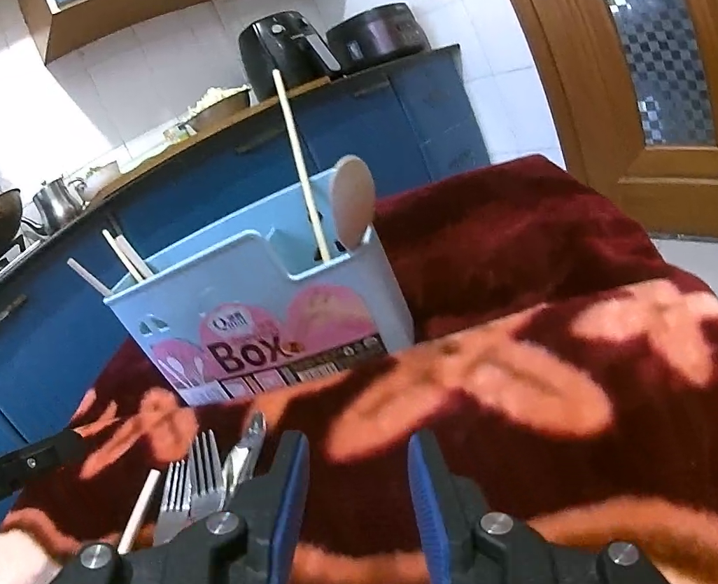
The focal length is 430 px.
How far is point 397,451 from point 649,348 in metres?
0.132

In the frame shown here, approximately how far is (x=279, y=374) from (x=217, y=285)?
0.074 meters

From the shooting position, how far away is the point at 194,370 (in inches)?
11.20

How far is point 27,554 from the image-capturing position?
0.695 ft

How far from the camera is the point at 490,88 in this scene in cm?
135.1

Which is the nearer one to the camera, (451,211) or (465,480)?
(465,480)

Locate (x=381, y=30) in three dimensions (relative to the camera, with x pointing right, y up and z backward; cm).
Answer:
(7.5, 85.8, -121.6)

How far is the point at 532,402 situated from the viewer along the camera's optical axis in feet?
0.582

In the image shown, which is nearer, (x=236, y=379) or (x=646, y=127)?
(x=236, y=379)

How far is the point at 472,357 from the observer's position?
8.71 inches

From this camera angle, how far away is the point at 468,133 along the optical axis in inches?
55.59

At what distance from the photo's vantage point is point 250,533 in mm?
74

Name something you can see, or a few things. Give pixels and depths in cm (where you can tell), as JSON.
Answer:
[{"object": "wooden spoon", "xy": [353, 199], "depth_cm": 20.3}, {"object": "air fryer", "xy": [285, 45], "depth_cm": 110.0}, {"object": "wooden door", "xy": [670, 24]}, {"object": "long stick", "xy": [301, 171], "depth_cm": 27.0}, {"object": "light blue utensil box", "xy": [264, 304], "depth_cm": 24.9}]

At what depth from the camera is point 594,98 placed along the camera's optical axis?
1.121 m

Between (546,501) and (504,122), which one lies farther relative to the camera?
(504,122)

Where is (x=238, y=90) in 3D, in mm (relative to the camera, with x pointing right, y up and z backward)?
(-314, 541, -1023)

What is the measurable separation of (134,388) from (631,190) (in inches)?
57.53

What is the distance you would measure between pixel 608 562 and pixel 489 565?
0.078 feet
